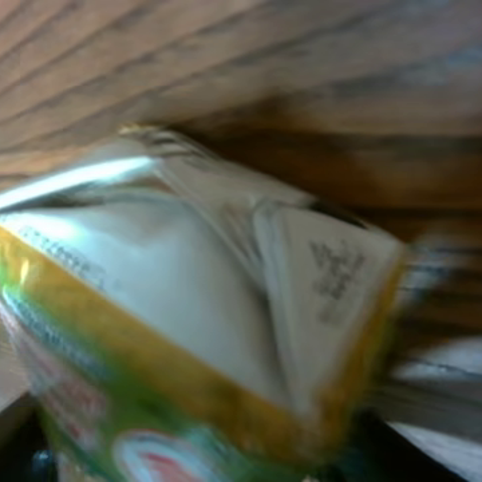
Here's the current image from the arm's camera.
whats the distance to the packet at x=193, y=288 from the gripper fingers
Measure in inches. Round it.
2 inches
